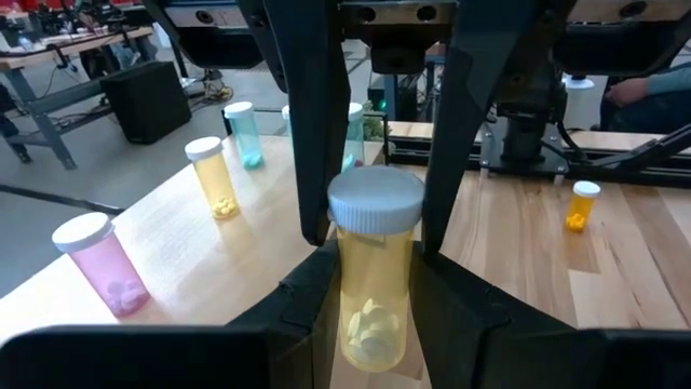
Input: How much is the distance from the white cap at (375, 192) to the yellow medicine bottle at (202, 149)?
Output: Going straight from the white cap at (375, 192) to the yellow medicine bottle at (202, 149) covers 209 mm.
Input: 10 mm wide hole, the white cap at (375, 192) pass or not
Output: no
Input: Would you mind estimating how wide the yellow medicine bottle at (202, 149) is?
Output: Measured across, the yellow medicine bottle at (202, 149) comes to 24 mm.
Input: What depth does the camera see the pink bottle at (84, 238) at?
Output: The camera's distance to the pink bottle at (84, 238) comes out to 179 mm.
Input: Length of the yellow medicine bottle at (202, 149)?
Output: The actual length of the yellow medicine bottle at (202, 149) is close to 66 mm.
